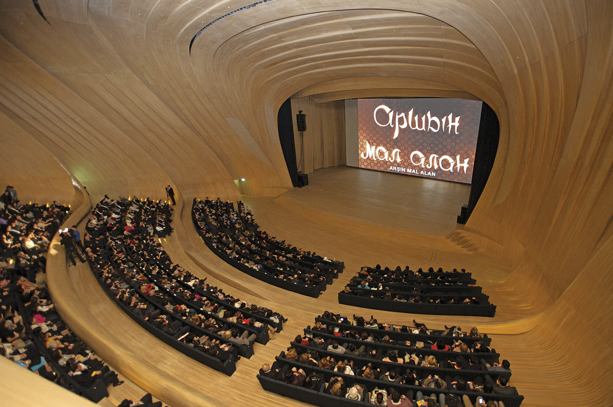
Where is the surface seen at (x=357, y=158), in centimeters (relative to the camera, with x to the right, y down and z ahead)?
(308, -269, 1990)

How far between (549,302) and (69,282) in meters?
9.81

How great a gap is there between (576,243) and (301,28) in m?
8.47

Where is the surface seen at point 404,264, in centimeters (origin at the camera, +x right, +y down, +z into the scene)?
(296, 186, 996)

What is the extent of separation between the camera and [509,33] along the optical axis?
6.59 m

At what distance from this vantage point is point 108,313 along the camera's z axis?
6.36 meters

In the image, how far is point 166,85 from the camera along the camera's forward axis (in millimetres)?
12187

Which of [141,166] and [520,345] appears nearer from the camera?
[520,345]

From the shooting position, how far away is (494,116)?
11.1 m

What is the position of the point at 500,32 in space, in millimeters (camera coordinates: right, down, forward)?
(3959, -3475, 6776)

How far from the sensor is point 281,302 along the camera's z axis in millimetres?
7687

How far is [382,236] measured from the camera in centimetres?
1155

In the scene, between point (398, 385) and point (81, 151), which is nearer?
point (398, 385)

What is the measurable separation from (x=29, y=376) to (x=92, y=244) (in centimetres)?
703

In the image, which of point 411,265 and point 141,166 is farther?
point 141,166

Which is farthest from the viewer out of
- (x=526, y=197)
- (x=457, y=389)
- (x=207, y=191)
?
(x=207, y=191)

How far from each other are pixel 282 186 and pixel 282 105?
4.20 meters

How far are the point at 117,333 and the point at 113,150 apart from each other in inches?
355

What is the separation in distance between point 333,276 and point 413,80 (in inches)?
358

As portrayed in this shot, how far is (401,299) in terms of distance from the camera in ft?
23.3

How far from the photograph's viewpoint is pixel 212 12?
877cm

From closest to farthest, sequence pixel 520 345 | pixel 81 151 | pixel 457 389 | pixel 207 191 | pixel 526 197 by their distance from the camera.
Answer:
pixel 457 389 < pixel 520 345 < pixel 526 197 < pixel 81 151 < pixel 207 191

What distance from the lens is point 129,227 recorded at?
32.8ft
